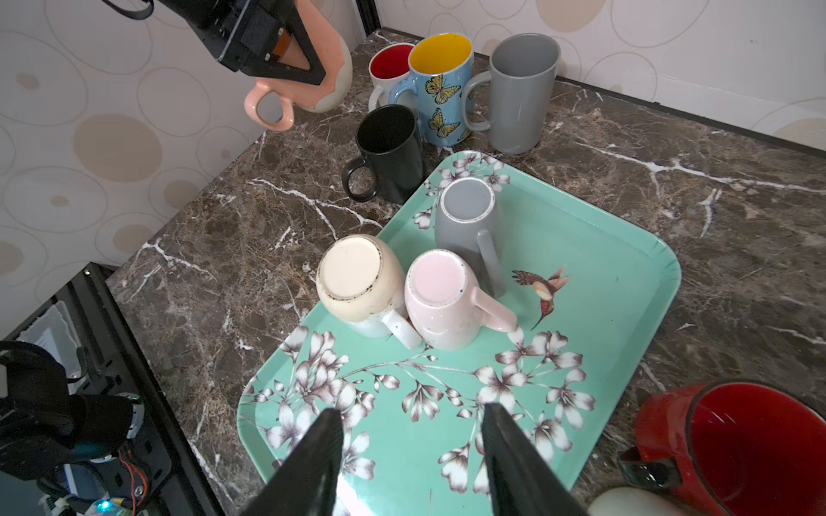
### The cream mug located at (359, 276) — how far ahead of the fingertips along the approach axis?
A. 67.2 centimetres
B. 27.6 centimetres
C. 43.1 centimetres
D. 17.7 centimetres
D

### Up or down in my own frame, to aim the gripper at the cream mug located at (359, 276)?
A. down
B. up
A

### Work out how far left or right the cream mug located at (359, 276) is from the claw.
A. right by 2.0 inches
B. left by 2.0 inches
B

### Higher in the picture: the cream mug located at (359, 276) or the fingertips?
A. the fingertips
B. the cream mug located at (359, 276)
B

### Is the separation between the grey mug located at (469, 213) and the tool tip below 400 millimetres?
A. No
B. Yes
B

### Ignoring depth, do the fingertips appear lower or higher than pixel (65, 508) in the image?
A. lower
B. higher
B

